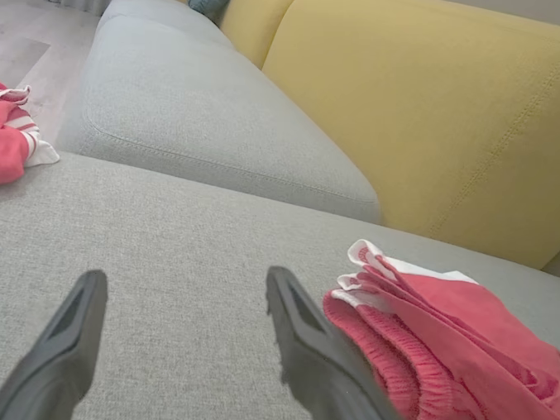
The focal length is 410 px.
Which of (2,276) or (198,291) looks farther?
(198,291)

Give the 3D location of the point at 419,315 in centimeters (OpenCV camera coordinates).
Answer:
(8.0, 6.2, 25.5)

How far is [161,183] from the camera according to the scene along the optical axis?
1.330ft

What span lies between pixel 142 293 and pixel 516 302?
0.420m

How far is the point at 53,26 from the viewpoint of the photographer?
2.397 m

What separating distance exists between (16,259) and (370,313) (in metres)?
0.227

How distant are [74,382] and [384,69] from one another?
993 millimetres

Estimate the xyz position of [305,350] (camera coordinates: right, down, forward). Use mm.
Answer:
(5, 28, 82)

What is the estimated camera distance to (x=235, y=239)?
346mm

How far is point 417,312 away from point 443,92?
640 mm

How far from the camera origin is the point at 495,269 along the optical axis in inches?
22.62

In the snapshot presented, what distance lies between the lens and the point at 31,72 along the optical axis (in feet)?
5.117

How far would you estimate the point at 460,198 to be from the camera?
74.4 cm

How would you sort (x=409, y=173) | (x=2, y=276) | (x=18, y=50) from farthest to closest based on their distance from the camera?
1. (x=18, y=50)
2. (x=409, y=173)
3. (x=2, y=276)

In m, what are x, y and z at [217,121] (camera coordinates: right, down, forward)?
(-0.104, -0.149, 0.687)

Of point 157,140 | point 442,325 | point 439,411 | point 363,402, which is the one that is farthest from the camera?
point 157,140

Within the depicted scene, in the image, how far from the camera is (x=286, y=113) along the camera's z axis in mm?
941

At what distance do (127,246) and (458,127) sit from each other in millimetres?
638

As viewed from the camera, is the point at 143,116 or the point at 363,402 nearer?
the point at 363,402

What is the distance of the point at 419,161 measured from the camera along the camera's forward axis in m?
0.800

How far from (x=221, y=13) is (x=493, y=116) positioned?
6.466 ft

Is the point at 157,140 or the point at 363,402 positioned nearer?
the point at 363,402

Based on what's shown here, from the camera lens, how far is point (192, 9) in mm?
2246
